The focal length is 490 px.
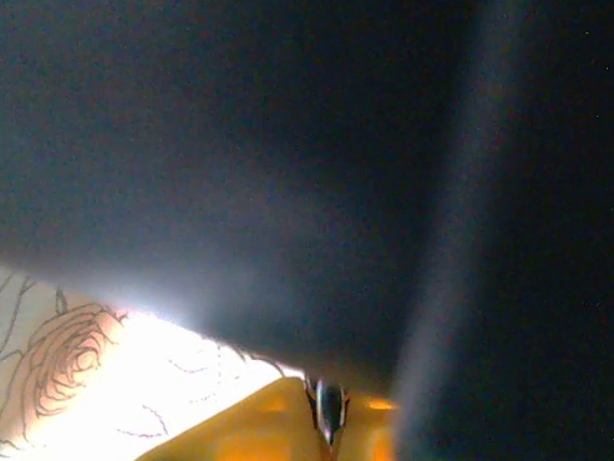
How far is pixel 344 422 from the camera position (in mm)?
74

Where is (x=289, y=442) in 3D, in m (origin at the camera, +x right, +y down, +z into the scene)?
(-0.002, 0.030, 0.069)

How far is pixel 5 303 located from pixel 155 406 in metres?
0.058

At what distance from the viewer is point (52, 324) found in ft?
0.269

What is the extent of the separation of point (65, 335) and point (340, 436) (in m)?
0.051

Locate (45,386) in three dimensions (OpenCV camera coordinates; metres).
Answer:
(-0.045, 0.027, 0.084)

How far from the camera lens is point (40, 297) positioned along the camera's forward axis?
7.8cm

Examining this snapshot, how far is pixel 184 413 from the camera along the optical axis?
0.448 feet

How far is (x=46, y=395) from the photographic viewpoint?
3.32 inches

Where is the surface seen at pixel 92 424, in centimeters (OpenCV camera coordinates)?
(-4.3, 3.9, 9.8)

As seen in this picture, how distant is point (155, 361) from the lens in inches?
4.53

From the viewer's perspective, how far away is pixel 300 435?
0.231 ft

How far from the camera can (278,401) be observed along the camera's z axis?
0.268 ft

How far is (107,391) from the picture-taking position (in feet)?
0.330

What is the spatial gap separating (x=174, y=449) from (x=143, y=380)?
49 millimetres
